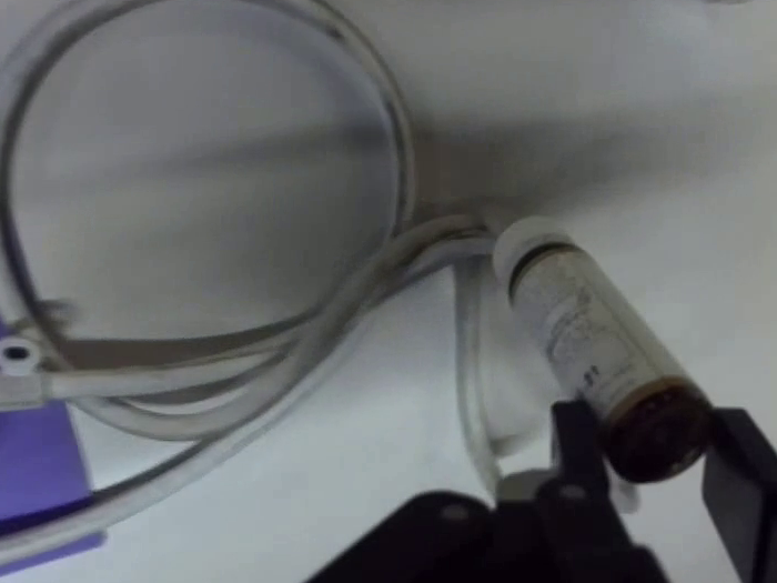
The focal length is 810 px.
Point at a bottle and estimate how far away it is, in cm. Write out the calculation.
Pixel: (605, 352)
Edge pixels: (555, 374), (641, 319)
Size in the image = sqrt((641 - 555)^2 + (374 - 319)^2) = 102 px
Real size ≈ 2.3 cm
Distance from the camera = focal length * real size / size in the image = 810 * 2.3 / 102 = 18.3 cm
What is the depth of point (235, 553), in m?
0.292
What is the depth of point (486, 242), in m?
0.300
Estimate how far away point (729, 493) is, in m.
0.155
